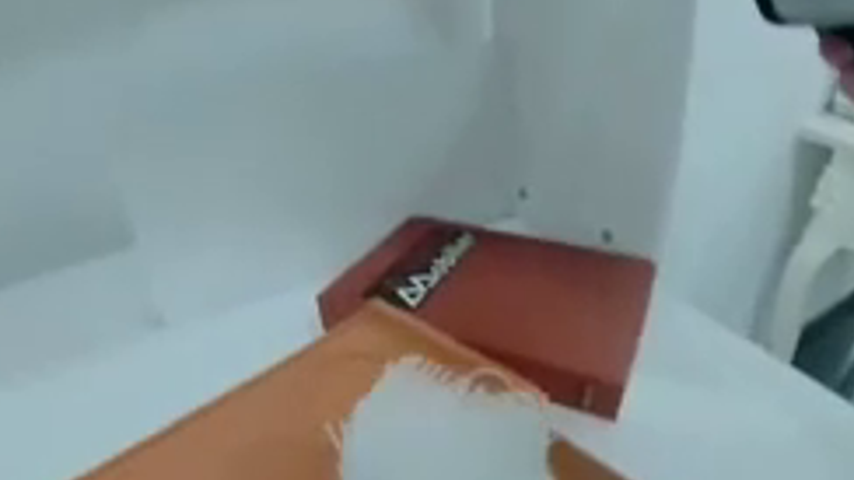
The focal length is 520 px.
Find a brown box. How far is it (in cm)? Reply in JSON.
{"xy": [540, 310], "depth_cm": 41.2}
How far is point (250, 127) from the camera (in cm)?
44.1
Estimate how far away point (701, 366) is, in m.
0.395
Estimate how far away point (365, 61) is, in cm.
51.2
